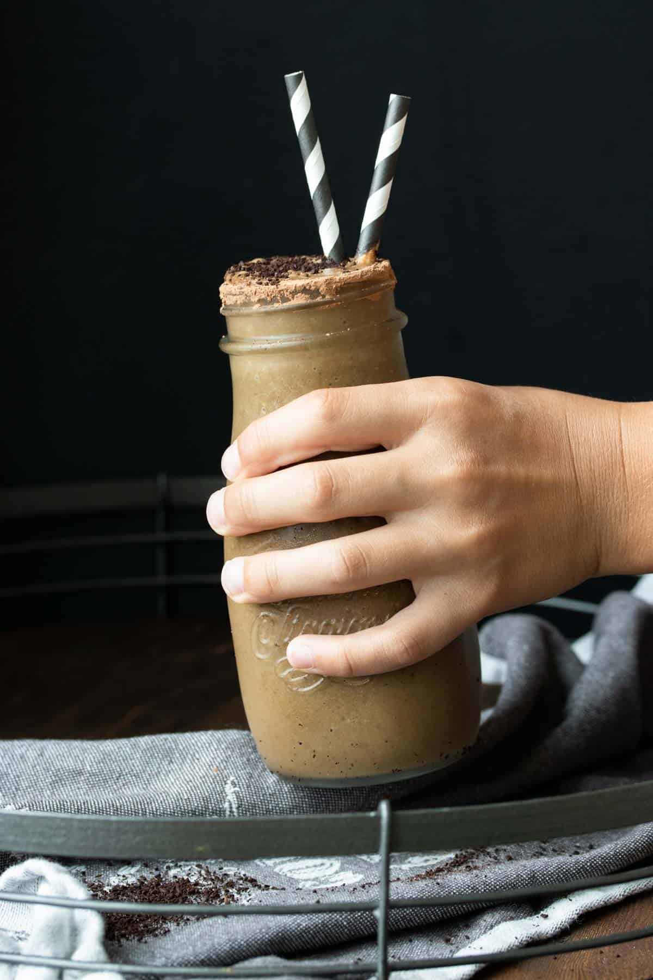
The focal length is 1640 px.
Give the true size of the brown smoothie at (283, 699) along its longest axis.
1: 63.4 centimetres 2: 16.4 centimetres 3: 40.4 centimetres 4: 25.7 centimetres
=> 2
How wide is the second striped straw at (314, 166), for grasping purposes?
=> 0.6 centimetres
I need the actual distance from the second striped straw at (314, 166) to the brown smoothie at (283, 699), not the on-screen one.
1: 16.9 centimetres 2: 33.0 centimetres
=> 1
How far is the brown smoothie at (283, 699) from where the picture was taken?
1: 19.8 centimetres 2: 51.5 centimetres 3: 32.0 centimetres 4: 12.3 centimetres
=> 2
